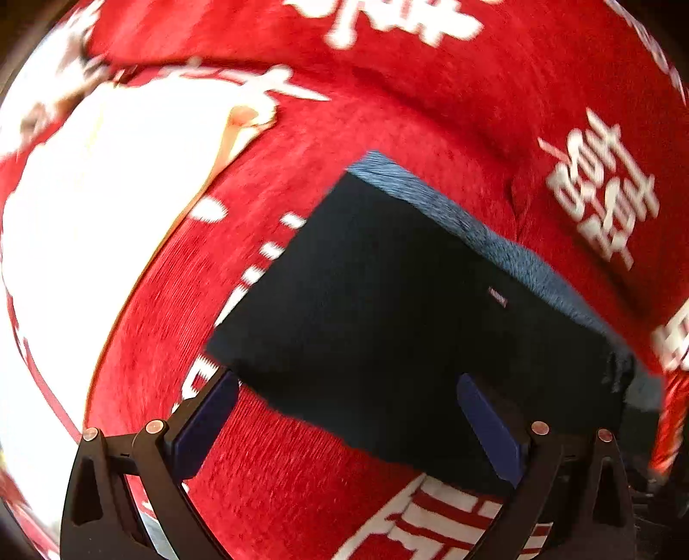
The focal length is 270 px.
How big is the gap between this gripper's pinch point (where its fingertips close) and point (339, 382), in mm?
16

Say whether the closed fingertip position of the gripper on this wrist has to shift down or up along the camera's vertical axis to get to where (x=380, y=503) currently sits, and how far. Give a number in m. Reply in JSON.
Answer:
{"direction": "down", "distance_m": 0.106}

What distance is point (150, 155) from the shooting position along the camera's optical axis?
0.156 m

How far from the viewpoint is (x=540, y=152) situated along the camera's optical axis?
17.9cm

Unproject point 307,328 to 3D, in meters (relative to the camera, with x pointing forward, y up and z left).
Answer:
(0.143, -0.019, 0.022)

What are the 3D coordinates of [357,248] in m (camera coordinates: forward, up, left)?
(0.159, 0.027, -0.006)

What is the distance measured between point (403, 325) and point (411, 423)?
58mm

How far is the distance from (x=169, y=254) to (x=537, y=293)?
0.881 ft

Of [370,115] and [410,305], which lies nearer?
[410,305]

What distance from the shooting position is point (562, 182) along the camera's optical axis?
0.188 m

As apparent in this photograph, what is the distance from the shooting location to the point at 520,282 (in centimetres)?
17.0

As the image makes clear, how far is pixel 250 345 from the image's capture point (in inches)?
5.38

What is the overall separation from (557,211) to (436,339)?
9.20 inches

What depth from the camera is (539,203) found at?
22.5 cm

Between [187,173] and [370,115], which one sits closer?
[187,173]

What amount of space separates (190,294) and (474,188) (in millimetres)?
254

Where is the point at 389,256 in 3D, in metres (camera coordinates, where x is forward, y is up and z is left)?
(0.160, 0.022, -0.026)

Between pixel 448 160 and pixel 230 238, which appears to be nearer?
pixel 230 238

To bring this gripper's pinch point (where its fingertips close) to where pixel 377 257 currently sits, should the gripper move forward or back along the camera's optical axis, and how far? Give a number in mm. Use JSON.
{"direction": "forward", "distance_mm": 28}

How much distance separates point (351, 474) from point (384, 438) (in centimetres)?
3.6

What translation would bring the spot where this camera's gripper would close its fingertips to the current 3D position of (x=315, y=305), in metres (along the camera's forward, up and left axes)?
(0.017, 0.028, 0.017)

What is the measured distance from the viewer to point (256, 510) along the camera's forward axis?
0.121 metres

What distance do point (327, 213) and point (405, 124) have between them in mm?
154

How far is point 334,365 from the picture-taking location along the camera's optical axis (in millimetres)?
140

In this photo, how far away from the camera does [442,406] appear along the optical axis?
142 millimetres
